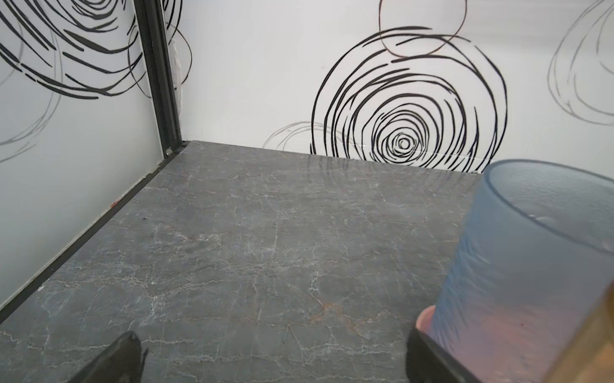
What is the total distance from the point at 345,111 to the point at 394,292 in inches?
12.64

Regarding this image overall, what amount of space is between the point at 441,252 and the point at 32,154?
0.461 metres

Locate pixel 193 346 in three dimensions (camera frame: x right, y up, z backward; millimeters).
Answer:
(-89, -112, -215)

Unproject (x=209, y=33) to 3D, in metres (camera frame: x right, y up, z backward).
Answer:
(-0.172, 0.259, -0.472)

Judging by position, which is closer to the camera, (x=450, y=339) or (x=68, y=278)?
(x=450, y=339)

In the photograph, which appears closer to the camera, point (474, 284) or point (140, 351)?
point (140, 351)

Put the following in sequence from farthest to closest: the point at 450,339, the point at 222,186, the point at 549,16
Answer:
1. the point at 549,16
2. the point at 222,186
3. the point at 450,339

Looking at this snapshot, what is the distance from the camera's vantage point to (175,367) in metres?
0.202

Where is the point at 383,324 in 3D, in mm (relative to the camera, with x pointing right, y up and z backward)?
(62, -104, -252)

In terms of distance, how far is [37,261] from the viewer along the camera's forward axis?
0.977 ft

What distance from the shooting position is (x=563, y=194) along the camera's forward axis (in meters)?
0.187

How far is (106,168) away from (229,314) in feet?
0.997

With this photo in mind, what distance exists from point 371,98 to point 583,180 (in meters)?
0.353

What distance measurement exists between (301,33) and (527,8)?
316mm

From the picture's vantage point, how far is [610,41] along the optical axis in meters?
0.438

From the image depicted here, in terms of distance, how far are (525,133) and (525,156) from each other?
40mm

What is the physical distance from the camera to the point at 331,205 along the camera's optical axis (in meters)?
0.382

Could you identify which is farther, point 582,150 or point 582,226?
point 582,150

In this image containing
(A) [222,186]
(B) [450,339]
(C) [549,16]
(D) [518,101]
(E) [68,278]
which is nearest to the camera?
(B) [450,339]

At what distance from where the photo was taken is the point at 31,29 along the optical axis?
263 mm

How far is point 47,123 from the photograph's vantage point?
293 mm

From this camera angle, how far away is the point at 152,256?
28.0 cm

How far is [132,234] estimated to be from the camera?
0.982ft
